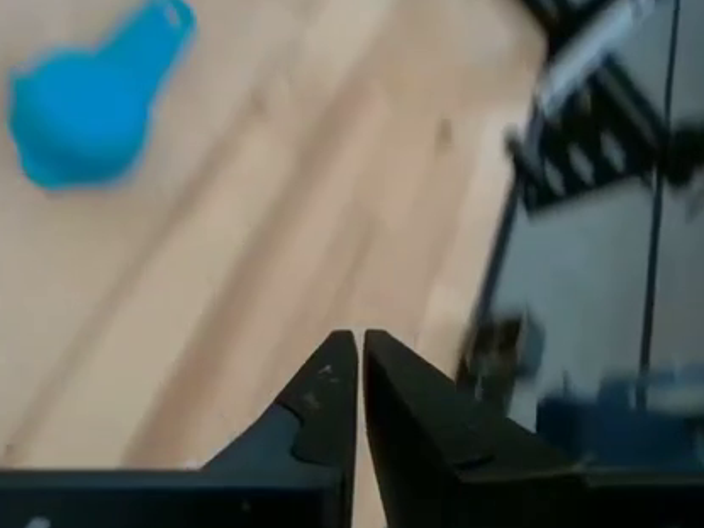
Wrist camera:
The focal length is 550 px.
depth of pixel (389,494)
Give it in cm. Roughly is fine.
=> Roughly 9 cm.
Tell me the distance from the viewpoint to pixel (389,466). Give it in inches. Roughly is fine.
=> Estimated at 3 in.
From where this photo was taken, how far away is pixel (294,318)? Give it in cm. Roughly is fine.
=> 33 cm from the camera.
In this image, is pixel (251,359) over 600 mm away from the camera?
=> Nope.
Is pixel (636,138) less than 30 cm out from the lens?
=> Nope.
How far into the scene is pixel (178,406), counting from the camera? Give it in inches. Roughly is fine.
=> It's about 11 in away.
